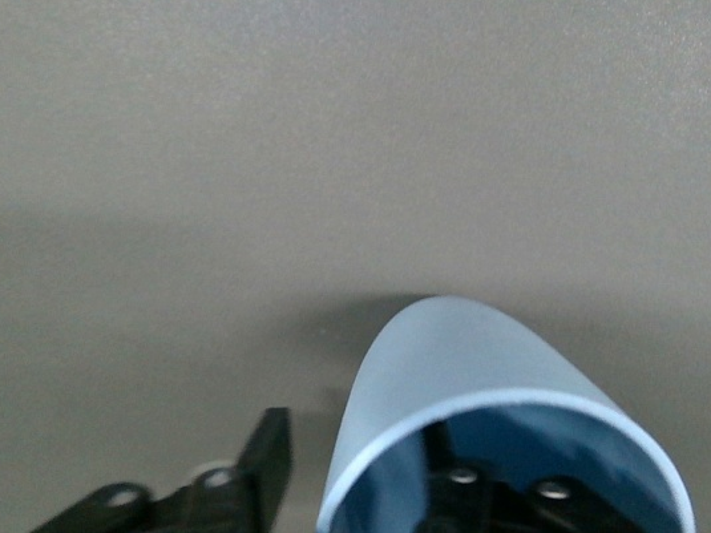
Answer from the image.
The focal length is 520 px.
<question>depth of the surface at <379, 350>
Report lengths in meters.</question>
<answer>0.178 meters.</answer>
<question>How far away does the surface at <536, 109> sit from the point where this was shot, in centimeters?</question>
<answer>17.8 centimeters.</answer>
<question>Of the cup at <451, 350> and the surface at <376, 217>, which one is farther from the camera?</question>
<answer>The surface at <376, 217>.</answer>
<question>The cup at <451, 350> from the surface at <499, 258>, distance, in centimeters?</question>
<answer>6.3 centimeters.</answer>
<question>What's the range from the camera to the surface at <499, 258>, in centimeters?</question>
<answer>19.0 centimeters.</answer>
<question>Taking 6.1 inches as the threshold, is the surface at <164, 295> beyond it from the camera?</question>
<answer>Yes.</answer>
